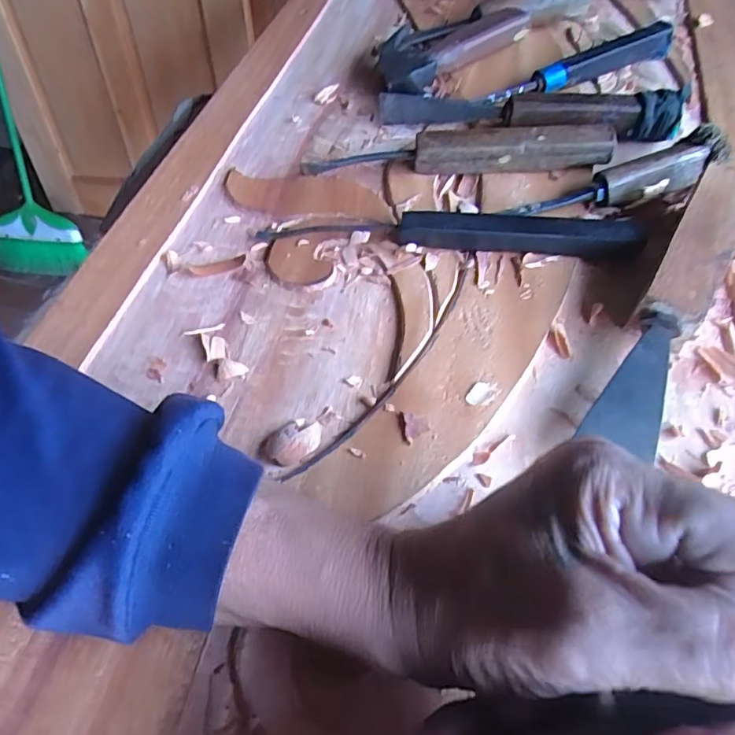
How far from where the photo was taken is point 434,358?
303 millimetres

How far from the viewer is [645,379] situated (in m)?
0.273

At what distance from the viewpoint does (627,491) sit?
157 mm

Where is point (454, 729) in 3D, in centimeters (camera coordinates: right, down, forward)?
(2.7, 11.1, 16.7)

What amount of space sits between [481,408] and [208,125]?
33.6cm

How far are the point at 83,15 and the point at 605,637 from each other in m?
1.653

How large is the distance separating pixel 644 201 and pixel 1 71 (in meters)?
1.710

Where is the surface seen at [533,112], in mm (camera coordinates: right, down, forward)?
(123, -188, 400)

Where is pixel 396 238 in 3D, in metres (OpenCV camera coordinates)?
(0.018, -0.083, 0.347)

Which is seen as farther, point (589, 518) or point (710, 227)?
point (710, 227)

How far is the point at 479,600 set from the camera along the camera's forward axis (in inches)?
6.14

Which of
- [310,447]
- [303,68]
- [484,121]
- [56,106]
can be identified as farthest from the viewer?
[56,106]

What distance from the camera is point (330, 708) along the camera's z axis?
0.710 ft

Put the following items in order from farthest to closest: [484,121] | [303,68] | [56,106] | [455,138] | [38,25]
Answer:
1. [56,106]
2. [38,25]
3. [303,68]
4. [484,121]
5. [455,138]

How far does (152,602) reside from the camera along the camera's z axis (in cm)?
19.5

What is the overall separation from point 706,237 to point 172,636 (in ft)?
1.116

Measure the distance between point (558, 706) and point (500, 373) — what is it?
17.2 cm

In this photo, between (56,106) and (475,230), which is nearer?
(475,230)

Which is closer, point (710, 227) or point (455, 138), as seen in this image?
point (710, 227)

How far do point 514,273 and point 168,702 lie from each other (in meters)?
0.286

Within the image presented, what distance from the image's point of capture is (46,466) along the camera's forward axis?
19.6cm

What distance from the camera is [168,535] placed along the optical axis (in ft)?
0.623

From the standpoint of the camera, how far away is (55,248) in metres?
1.584
